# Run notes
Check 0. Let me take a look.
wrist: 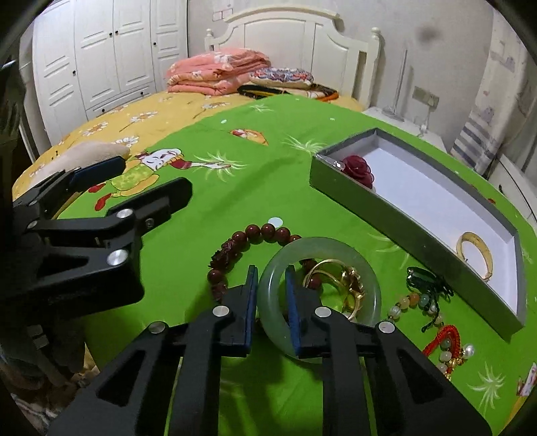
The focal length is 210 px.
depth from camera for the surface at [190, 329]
6.2 centimeters.
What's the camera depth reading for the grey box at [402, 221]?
14.2 centimeters.
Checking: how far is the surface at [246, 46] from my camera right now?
126.1 centimeters.
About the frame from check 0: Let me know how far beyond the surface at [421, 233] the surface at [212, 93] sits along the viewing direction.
99.0 centimeters.
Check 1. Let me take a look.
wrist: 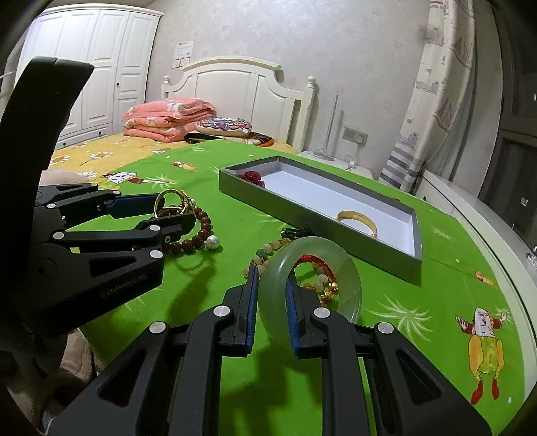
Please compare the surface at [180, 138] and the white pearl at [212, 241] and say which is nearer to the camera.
The white pearl at [212, 241].
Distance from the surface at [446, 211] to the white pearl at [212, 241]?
72.5 centimeters.
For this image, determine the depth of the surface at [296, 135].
143.0 centimeters.
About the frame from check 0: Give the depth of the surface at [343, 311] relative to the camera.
11.7 centimeters.
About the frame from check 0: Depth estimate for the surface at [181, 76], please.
117.8 centimeters.
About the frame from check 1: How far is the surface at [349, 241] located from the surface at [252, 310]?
17.0 centimeters.
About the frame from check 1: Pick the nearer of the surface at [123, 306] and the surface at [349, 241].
The surface at [123, 306].
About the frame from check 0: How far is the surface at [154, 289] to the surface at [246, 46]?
188.4 centimeters.
